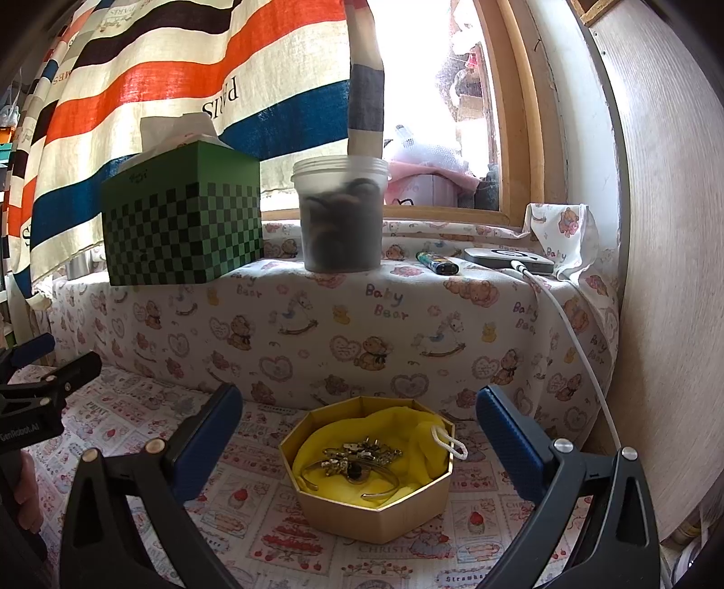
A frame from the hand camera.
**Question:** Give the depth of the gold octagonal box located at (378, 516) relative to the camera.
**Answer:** 116 millimeters

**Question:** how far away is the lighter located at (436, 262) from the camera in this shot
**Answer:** 241 millimeters

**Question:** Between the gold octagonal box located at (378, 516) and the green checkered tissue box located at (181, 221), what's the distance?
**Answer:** 268 millimeters

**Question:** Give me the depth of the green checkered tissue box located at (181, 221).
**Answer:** 204 millimeters

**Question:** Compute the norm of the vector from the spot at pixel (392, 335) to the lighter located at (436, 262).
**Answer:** 77 millimeters

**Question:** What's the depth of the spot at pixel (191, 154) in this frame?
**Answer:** 182 millimeters

